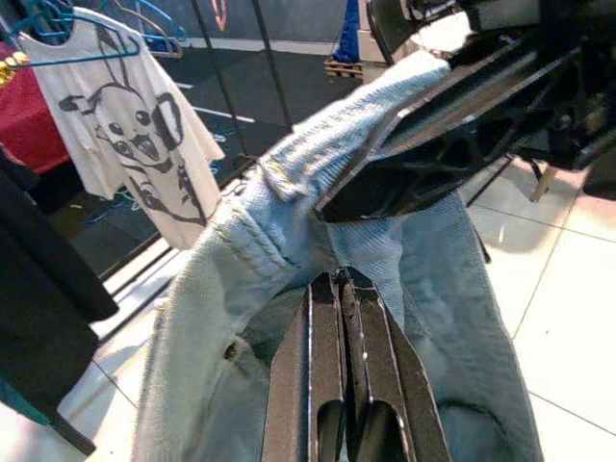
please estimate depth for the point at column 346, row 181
about 106mm
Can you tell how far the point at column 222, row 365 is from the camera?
about 134mm
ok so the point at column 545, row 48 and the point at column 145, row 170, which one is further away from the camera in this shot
the point at column 145, row 170
